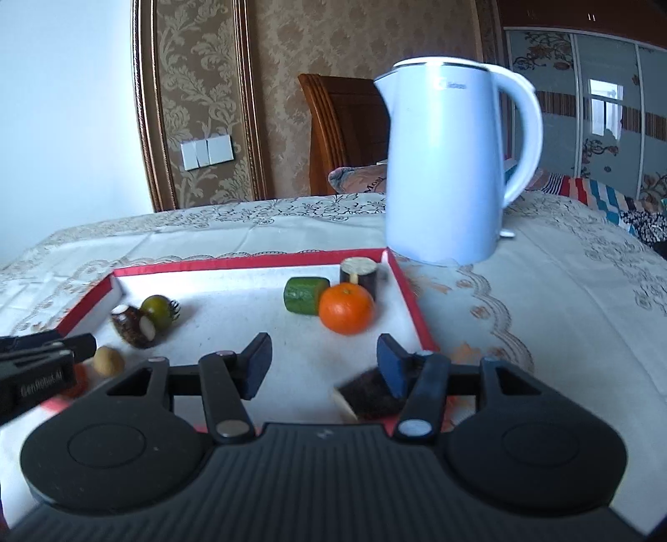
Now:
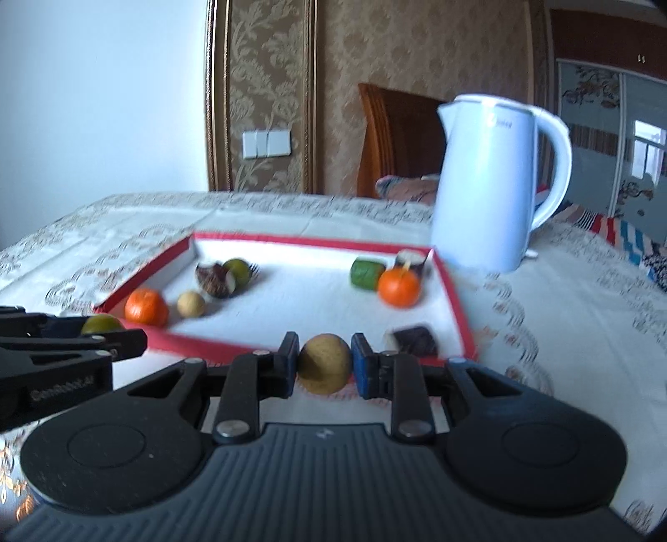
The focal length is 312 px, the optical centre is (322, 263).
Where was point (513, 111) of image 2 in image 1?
[465, 68]
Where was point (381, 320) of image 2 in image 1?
[326, 354]
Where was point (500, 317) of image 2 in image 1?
[480, 324]
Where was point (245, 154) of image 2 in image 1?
[186, 167]
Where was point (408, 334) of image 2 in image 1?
[355, 385]
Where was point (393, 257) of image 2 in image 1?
[338, 267]
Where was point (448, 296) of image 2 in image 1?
[408, 309]
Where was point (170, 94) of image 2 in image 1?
[102, 116]
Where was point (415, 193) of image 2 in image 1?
[370, 181]
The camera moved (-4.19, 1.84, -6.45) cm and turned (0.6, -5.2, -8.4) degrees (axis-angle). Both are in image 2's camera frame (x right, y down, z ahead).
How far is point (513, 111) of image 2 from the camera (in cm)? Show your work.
In image 1: (465, 68)
Lens distortion: too large to triangulate
Estimated depth ≈ 30.8 cm
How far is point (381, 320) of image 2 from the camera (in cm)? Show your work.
In image 1: (326, 354)
Lens distortion: small
With the camera's turn undone = (326, 354) rotated by (-0.6, 5.2, 8.4) degrees = (341, 360)
Disparity in x = 341 - 381 = -40 px
Pixels from centre = 341 - 322 = 19 px
Depth = (focal length * move right - pixels from centre * move ahead) / disparity = (312 * (-4.19) - 19 * (-6.45)) / (-40) = (-1307.28 - (-122.55)) / (-40) = -1184.73 / (-40) = 29.6 cm
